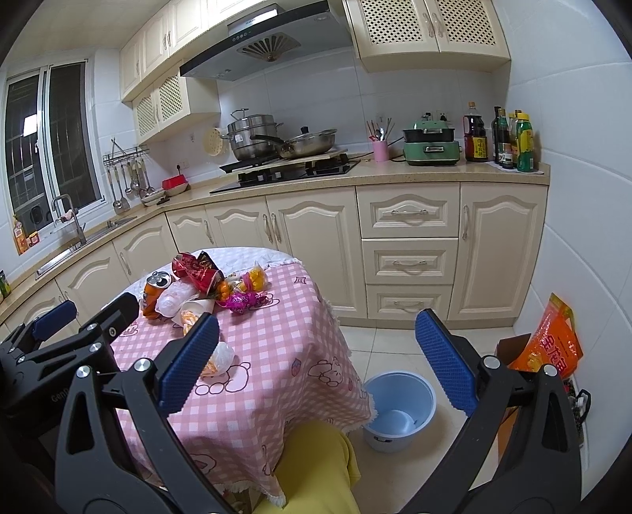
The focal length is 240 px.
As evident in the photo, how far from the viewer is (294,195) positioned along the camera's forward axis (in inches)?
39.68

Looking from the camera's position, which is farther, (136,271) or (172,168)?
(172,168)

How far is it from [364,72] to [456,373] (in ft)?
4.94

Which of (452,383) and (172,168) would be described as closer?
(452,383)

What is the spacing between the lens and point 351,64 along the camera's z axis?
1140 mm

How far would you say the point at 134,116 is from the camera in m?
1.44

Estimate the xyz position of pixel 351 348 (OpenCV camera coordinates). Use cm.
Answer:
(16.5, 52.0, 111.9)

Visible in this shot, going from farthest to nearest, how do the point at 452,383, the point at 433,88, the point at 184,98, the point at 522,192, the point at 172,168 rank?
the point at 172,168
the point at 184,98
the point at 433,88
the point at 522,192
the point at 452,383

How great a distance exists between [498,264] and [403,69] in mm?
1129

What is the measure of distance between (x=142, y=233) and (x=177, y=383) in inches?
59.15

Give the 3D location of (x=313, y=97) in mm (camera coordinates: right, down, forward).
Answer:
(-30, -893, 1302)

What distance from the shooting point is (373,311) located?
1.15 meters

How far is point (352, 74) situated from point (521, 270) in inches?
53.41

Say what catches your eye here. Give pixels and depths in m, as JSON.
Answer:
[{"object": "light blue bin", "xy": [399, 411], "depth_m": 0.728}, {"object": "cardboard box", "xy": [512, 349], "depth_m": 0.702}]

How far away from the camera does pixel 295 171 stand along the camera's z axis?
1.22 m

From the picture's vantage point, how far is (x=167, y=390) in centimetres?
6.0

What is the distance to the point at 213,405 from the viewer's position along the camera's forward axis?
0.22 metres

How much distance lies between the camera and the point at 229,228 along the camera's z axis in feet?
3.96
